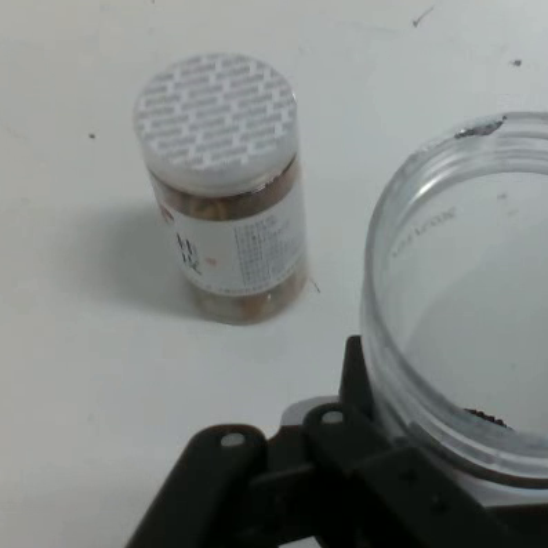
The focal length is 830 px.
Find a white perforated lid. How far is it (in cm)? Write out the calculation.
Pixel: (216, 118)
Edges: (136, 128), (296, 121)
Apparent span = sqrt((296 - 136)^2 + (128 - 121)^2) = 160 px
Actual span: about 6.1 cm
Distance from the camera = focal length * actual span / apparent span = 830 * 6.1 / 160 = 31.6 cm
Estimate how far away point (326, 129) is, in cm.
48.2
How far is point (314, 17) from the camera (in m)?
0.535
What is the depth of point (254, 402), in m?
0.387
